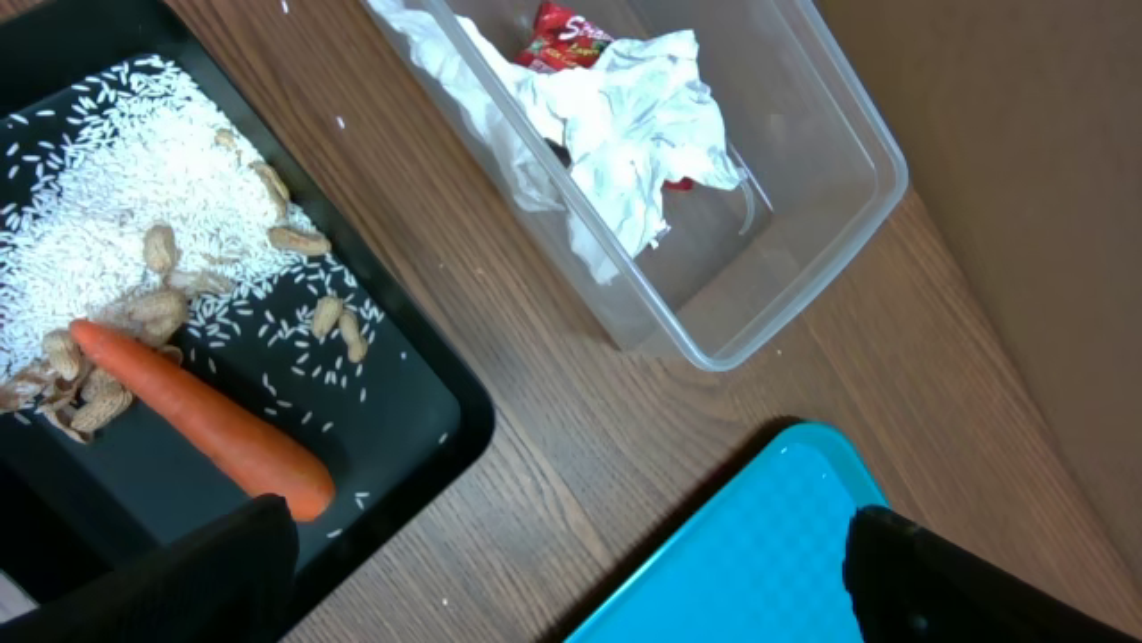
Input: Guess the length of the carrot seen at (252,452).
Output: 13.2 cm
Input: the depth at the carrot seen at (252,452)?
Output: 26.3 cm
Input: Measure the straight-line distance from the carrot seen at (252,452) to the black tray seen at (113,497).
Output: 6.9 cm
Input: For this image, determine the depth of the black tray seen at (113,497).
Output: 26.5 cm
